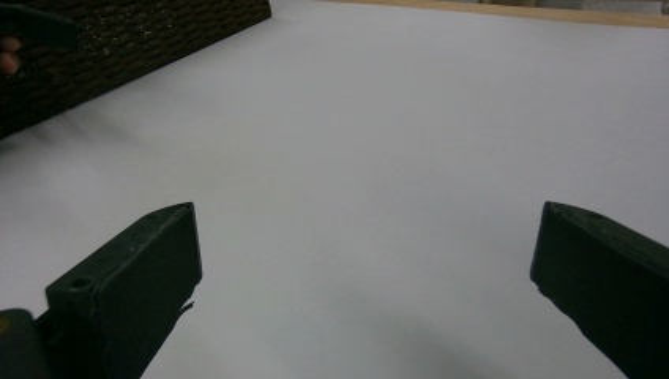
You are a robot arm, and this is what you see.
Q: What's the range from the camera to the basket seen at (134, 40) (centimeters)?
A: It's roughly 38.9 cm from the lens.
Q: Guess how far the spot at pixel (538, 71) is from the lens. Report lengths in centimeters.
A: Looks like 27.1 cm.
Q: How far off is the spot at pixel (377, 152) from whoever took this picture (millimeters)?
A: Roughly 227 mm.
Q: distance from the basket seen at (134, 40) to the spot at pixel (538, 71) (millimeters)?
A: That's roughly 415 mm.
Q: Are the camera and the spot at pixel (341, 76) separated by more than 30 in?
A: No
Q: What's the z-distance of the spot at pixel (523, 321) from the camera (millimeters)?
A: Depth: 134 mm.
